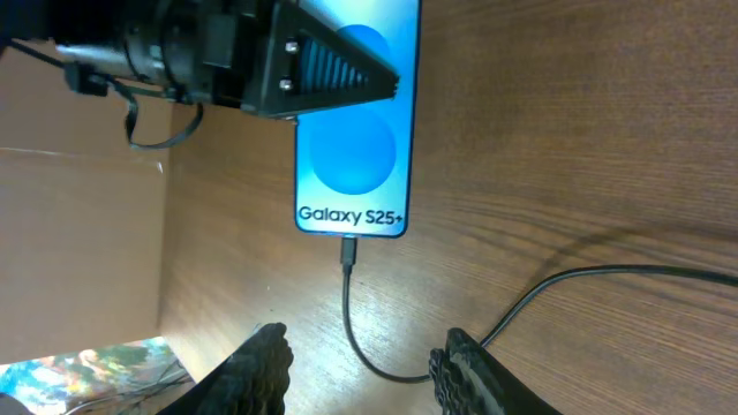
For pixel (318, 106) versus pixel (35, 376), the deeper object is pixel (35, 376).
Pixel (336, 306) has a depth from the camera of 40.3 centimetres.
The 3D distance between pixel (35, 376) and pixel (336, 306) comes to 254.1 centimetres.
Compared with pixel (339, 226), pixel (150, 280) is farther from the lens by 59.2 centimetres.
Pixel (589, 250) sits 23.0 centimetres from the camera.
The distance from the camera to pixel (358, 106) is 23.1 centimetres.
